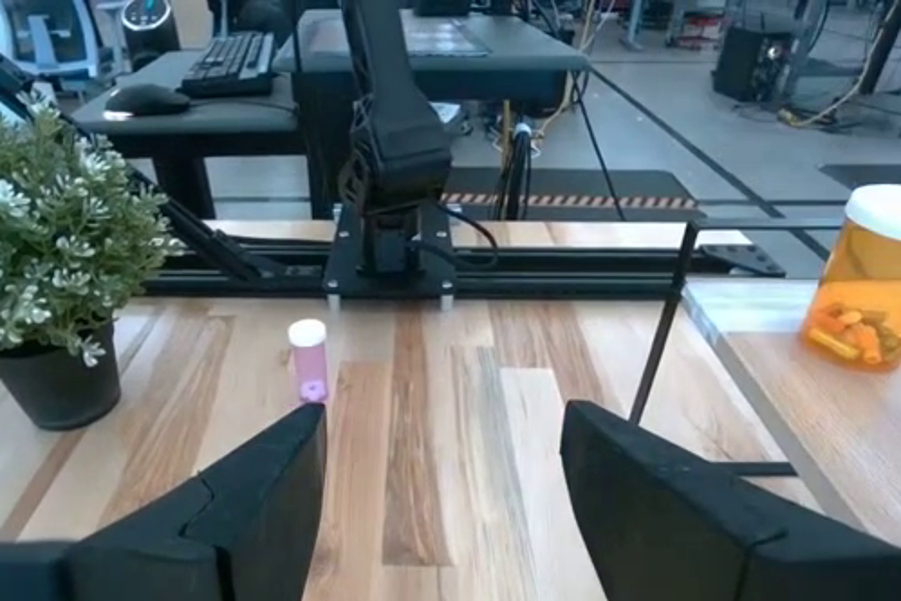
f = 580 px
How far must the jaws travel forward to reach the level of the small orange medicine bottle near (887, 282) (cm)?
Around 12.2 centimetres to go.
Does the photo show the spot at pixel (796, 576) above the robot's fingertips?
No.
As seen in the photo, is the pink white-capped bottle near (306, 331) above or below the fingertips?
The pink white-capped bottle near (306, 331) appears above the fingertips in the photo.
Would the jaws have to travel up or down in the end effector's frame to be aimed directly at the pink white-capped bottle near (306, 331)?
Shift down.
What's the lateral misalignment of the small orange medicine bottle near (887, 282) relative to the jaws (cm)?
Maybe 18.2 centimetres right.
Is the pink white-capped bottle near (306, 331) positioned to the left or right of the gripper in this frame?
Left, that's it.
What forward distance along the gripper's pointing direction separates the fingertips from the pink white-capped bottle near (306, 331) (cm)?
That'd be 29.9 centimetres.
